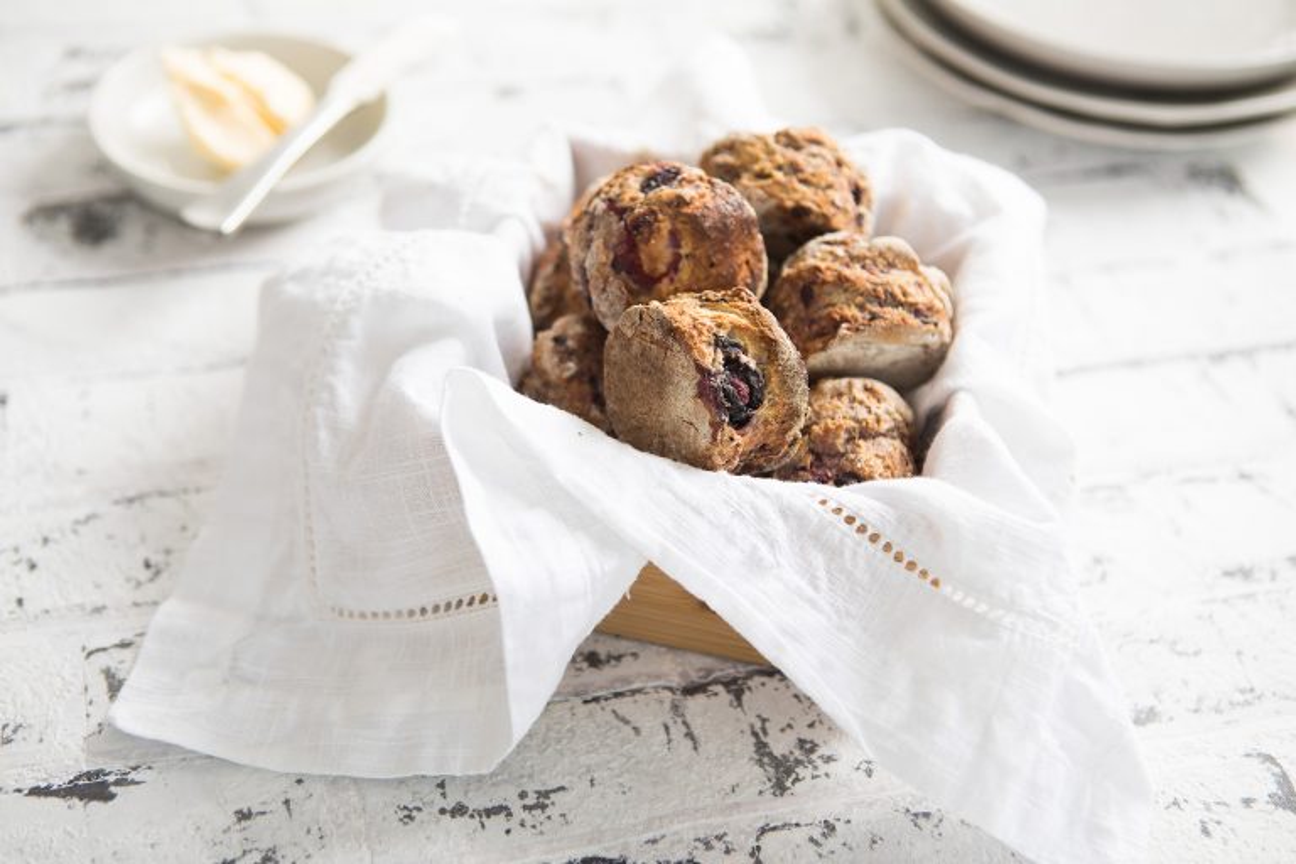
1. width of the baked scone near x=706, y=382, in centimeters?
6.1 cm, roughly.
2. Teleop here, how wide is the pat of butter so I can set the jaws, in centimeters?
About 5.5 cm, judging by the image.
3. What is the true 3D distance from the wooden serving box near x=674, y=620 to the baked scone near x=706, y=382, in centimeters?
I'd say 8.7 cm.
